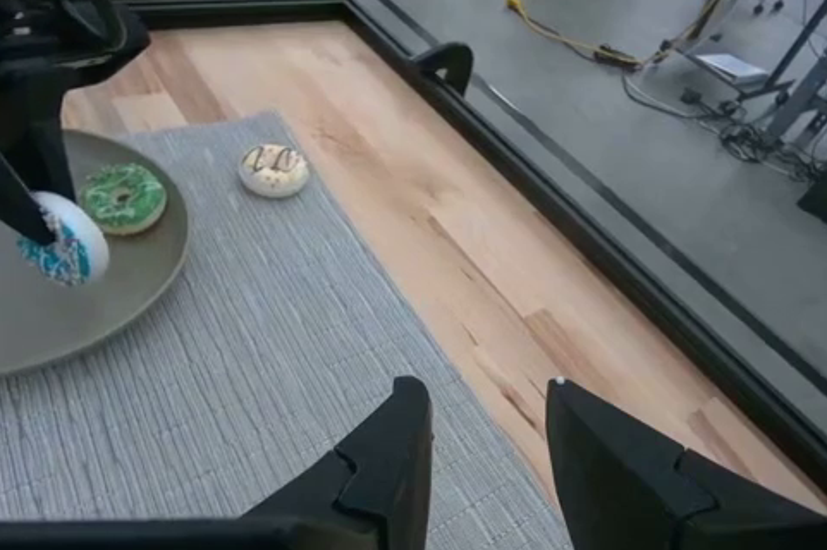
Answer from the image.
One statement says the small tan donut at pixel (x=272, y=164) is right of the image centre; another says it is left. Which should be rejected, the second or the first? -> the first
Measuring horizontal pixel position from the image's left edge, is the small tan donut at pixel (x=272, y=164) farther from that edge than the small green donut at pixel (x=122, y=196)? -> yes
